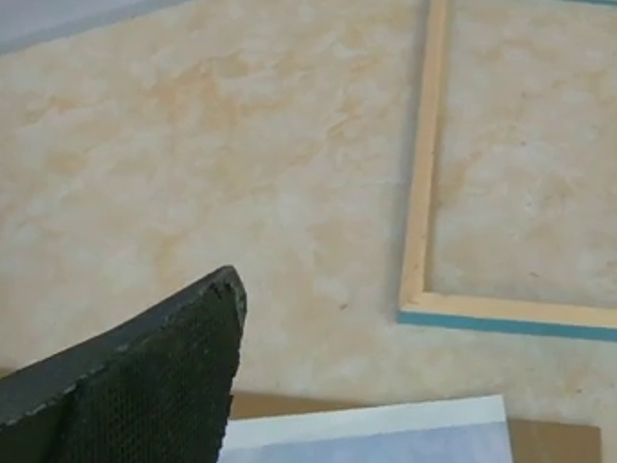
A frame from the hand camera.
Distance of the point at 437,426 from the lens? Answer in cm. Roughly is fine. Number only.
46
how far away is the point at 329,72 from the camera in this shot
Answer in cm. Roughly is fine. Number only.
61
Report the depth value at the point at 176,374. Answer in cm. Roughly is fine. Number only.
12
